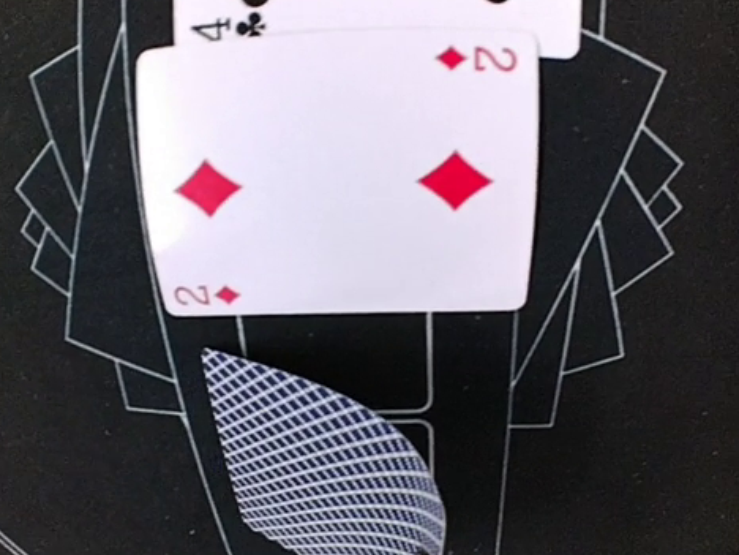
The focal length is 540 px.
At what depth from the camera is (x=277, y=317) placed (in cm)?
12.4

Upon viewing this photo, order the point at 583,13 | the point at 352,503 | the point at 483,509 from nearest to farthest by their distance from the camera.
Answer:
1. the point at 583,13
2. the point at 352,503
3. the point at 483,509

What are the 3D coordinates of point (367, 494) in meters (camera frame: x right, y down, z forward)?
(-0.001, 0.048, 0.112)

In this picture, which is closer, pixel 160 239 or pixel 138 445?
pixel 160 239

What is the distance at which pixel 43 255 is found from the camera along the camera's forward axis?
12.3 cm

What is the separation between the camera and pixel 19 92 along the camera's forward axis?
109mm

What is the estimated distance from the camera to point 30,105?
0.110 metres

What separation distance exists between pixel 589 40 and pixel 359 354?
0.287 feet

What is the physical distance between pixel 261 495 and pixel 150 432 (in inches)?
1.42

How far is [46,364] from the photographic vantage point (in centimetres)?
13.5

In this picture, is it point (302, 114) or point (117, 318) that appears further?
point (117, 318)

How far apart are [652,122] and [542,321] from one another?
0.052 m

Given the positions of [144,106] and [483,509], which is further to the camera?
[483,509]

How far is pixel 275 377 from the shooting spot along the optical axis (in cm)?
12.0

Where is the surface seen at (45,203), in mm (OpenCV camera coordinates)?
(-82, -19, 118)

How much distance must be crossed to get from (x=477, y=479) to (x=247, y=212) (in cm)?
9.2

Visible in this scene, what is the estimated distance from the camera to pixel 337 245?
0.382ft

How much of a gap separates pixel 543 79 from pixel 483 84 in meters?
0.013

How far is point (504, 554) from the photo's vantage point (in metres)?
0.148

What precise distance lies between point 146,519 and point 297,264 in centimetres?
10.5

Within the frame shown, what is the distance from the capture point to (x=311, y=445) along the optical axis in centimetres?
11.8

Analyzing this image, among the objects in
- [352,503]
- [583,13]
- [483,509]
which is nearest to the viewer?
[583,13]

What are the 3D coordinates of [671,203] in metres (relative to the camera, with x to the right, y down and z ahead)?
(0.068, -0.017, 0.108)
